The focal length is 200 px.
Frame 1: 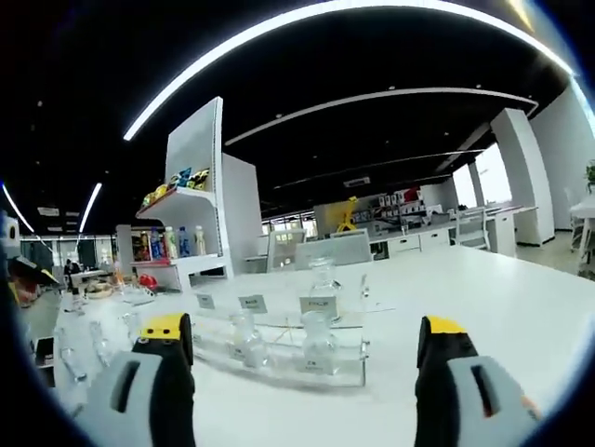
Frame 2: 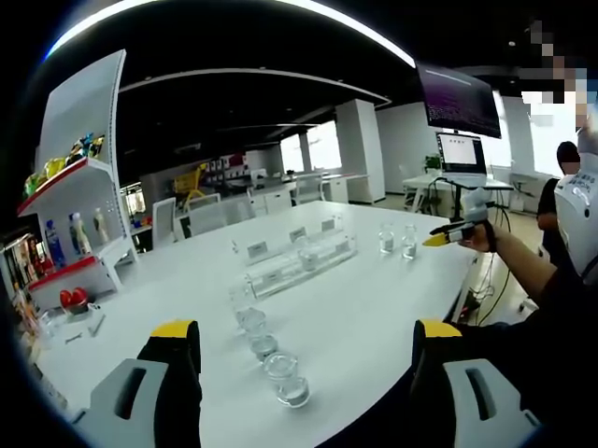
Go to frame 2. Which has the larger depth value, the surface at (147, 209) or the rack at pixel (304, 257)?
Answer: surface at (147, 209)
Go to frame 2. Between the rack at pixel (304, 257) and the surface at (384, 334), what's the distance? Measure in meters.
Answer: 0.289
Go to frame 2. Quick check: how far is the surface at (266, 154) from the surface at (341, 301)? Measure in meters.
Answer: 5.938
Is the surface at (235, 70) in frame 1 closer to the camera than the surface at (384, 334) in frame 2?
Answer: Nope.
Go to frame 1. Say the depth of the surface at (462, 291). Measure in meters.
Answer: 0.331
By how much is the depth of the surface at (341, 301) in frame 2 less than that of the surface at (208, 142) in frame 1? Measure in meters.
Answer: 0.774
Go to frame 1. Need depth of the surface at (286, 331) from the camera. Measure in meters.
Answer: 0.242
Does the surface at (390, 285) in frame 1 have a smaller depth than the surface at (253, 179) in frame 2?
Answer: Yep.
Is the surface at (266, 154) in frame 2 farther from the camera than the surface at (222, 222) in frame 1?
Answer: Yep.
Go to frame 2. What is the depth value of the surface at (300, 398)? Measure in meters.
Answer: 0.177
